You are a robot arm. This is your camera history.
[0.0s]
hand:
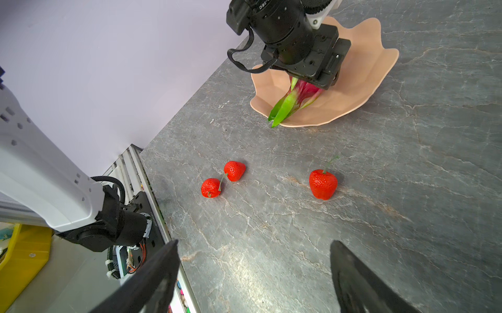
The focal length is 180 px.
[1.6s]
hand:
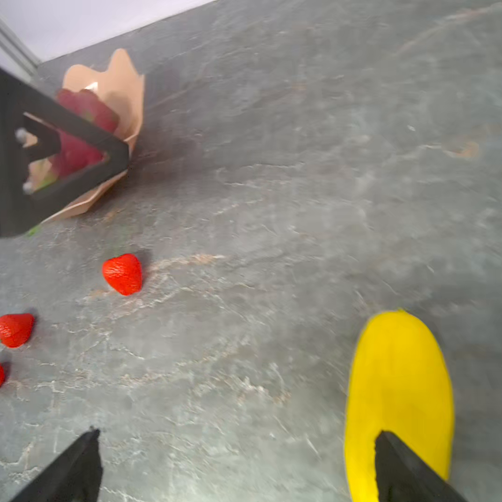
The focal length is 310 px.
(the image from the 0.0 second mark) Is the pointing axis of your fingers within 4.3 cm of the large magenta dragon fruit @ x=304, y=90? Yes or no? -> No
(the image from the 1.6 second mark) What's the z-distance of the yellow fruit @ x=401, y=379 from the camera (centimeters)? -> 17 cm
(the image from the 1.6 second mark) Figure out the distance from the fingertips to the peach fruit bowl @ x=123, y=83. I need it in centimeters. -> 44 cm
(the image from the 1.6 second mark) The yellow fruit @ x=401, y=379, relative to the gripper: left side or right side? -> Right
